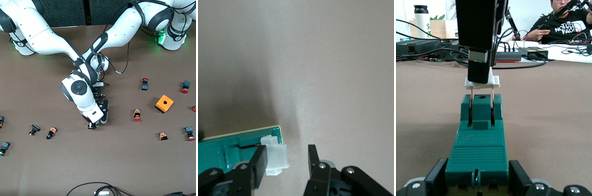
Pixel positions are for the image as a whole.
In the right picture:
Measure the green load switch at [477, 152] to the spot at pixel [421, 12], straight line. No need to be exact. 1000 millimetres
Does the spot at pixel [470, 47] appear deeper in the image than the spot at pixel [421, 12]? no
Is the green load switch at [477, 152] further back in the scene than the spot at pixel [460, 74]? no
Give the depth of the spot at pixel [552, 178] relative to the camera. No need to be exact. 153 millimetres
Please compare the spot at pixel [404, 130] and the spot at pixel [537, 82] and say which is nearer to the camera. the spot at pixel [404, 130]
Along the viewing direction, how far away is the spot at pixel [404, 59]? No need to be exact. 658 millimetres
